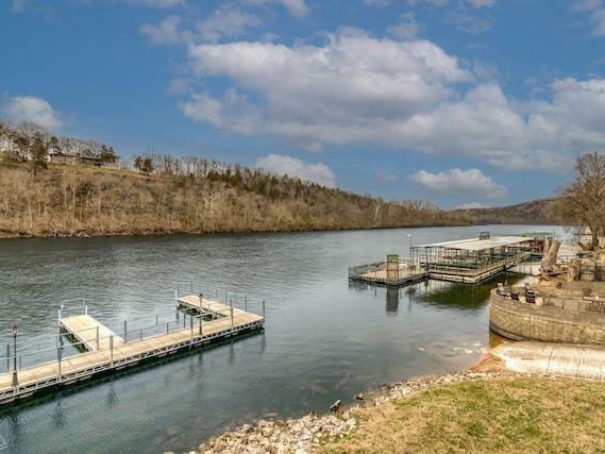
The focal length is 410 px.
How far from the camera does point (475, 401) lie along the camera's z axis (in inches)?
609

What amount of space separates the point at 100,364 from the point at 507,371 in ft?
67.5

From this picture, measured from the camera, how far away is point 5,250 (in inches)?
2844

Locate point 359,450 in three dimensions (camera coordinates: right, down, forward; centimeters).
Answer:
(176, 683, 1250)

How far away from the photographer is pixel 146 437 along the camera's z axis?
15.8 m

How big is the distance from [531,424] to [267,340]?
17.5m

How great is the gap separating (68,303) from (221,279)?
661 inches

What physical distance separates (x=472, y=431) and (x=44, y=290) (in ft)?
141

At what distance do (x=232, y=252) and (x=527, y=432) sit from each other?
6795 centimetres

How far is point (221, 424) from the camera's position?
16559mm

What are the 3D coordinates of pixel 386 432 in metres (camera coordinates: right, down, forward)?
(2.80, 6.83, 13.58)

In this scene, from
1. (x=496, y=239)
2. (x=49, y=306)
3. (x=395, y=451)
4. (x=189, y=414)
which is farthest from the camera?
(x=496, y=239)

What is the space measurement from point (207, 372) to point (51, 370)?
731 centimetres

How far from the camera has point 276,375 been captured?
21.6 metres

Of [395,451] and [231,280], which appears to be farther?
[231,280]

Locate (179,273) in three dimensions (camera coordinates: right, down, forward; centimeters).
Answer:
(-1596, 610, 5394)

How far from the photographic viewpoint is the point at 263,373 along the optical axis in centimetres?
2201

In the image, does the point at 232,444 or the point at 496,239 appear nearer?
the point at 232,444

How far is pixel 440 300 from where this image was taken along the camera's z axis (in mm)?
40221

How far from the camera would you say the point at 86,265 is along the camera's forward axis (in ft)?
195

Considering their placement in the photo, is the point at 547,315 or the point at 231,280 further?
the point at 231,280

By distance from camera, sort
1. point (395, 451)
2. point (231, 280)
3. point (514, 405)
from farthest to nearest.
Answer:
point (231, 280)
point (514, 405)
point (395, 451)

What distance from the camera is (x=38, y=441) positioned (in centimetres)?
1590
